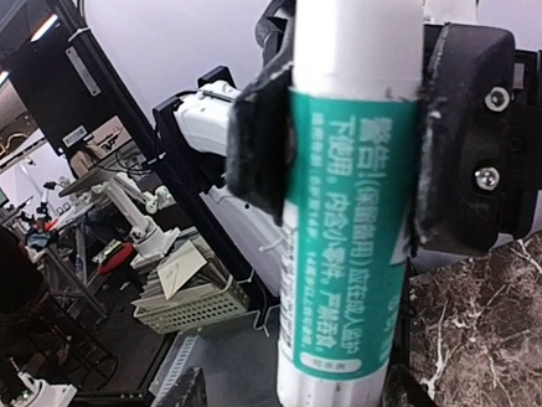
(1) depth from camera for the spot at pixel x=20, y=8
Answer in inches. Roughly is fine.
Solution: around 133 inches
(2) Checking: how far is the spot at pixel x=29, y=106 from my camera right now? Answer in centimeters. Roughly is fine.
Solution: around 72 centimeters
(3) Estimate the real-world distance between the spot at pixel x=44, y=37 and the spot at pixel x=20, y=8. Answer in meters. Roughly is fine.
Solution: around 3.72 meters
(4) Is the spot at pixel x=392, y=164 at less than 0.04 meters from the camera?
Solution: nope
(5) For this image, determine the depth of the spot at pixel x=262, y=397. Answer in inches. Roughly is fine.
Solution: around 24 inches
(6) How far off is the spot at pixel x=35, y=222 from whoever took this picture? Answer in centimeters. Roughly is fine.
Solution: around 328 centimeters
